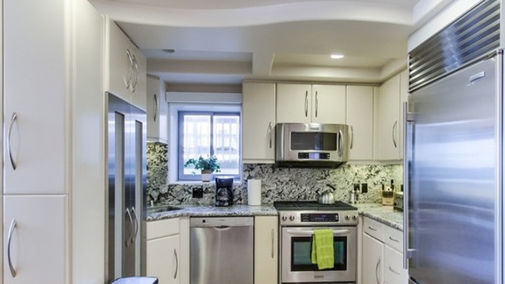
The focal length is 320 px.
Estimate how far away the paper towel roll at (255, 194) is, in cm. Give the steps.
Edge pixels: (254, 178), (254, 206)
True size: about 28.9 cm
Apparent size = 206 - 178 = 28 px
Distance from the camera = focal length * true size / apparent size = 320 * 28.9 / 28 = 330.3 cm
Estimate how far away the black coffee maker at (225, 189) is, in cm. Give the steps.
Edge pixels: (224, 177), (224, 206)
True size: about 30.5 cm
Apparent size = 206 - 177 = 29 px
Distance from the camera = focal length * true size / apparent size = 320 * 30.5 / 29 = 336.6 cm
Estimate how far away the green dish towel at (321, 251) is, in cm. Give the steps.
Edge pixels: (322, 228), (322, 269)
True size: about 37.5 cm
Apparent size = 269 - 228 = 41 px
Distance from the camera = focal length * true size / apparent size = 320 * 37.5 / 41 = 292.7 cm
